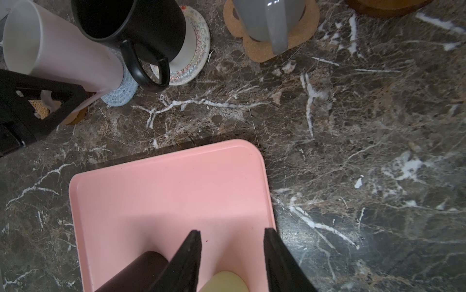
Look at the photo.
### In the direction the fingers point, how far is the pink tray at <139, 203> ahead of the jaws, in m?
About 0.145 metres

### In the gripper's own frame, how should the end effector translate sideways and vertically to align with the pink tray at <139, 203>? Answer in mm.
Left by 154 millimetres, down by 119 millimetres

